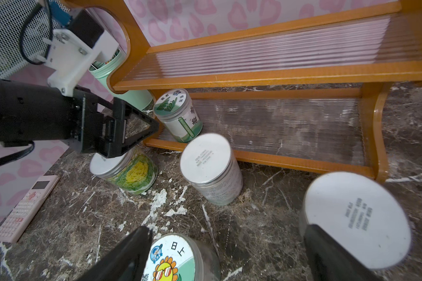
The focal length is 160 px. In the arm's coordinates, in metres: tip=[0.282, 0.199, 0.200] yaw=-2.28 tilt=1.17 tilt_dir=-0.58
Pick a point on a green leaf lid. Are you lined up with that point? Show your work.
Green leaf lid: at (175, 110)
Where the gripper would land if it went straight down: (262, 266)
Gap right in the image ≈ -0.130 m
Gap up in the image ≈ 0.235 m
Image right, in the arm's axes = (cos(yaw), sin(yaw)) = (cos(-2.28), sin(-2.28)) = (-0.651, -0.759)
Image up, in the arm's axes = (-sin(yaw), cos(yaw)) = (0.759, -0.651)
Move = gap right · image right + gap up · image up = -0.130 · (-0.651, -0.759) + 0.235 · (0.759, -0.651) = (0.263, -0.054) m
Goal = tip + move = (0.282, 0.199) + (0.263, -0.054) = (0.545, 0.145) m
Length of the move = √(0.263² + (-0.054)²) = 0.268 m
Lined up (within 0.02 m)? 0.268 ≥ 0.02, so no
